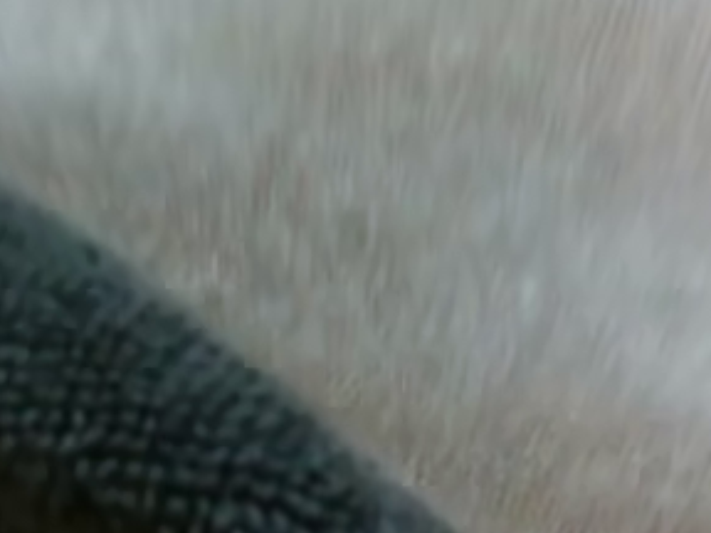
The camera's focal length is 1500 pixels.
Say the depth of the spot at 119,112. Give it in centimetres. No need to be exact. 31
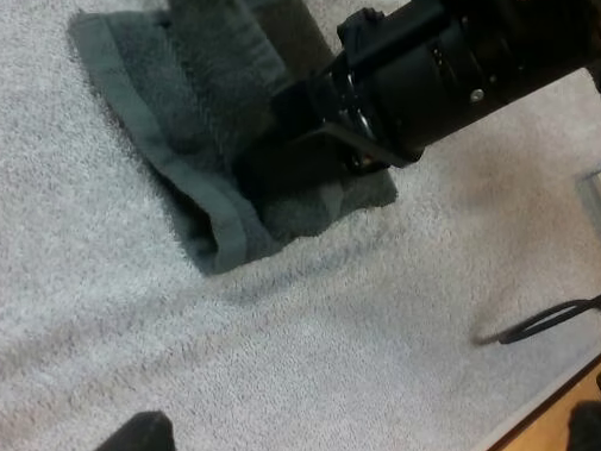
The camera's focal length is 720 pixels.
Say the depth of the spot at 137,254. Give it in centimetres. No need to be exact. 36
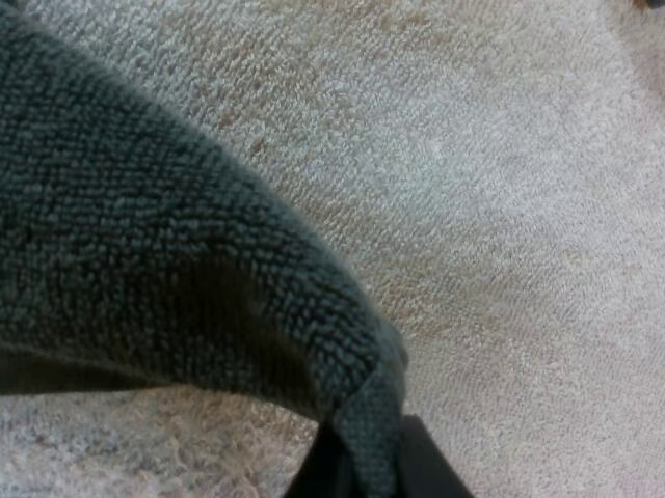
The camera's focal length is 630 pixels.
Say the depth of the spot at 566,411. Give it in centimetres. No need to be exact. 27
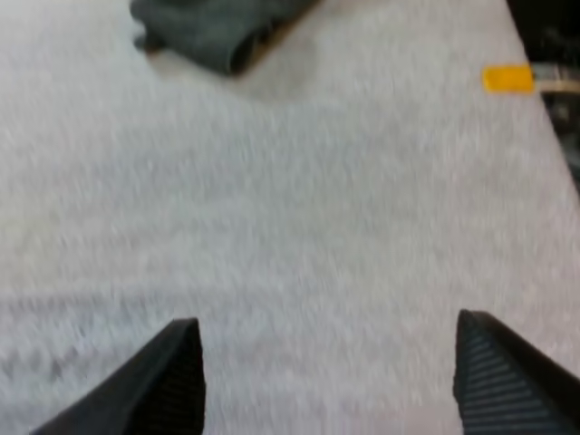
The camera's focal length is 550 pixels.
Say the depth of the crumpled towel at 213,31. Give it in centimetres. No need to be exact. 44
